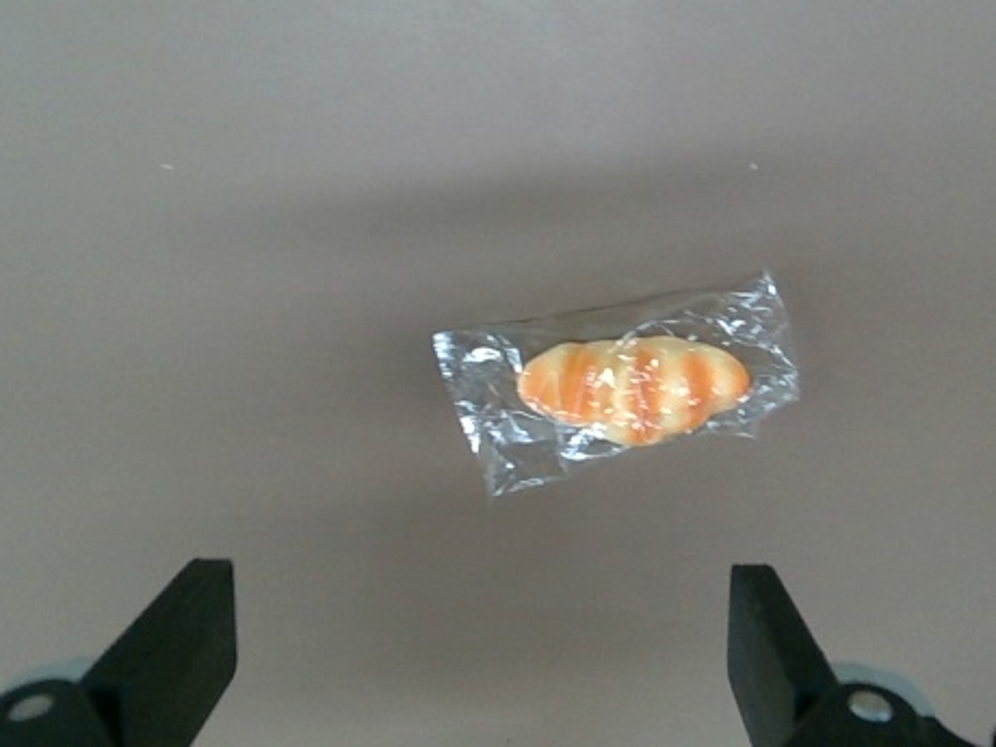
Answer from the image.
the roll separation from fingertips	12.3 inches
